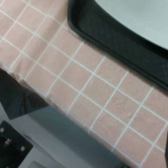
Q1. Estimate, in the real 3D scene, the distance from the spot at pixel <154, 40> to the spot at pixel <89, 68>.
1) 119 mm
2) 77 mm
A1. 1

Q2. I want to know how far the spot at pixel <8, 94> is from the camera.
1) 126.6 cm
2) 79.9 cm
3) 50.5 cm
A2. 1

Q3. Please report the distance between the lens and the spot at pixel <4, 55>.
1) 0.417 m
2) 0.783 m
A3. 1

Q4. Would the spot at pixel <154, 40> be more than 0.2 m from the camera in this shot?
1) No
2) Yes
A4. 2

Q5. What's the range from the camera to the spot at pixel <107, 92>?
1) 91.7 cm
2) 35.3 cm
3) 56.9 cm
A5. 2

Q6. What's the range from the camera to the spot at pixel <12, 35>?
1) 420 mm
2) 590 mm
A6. 1

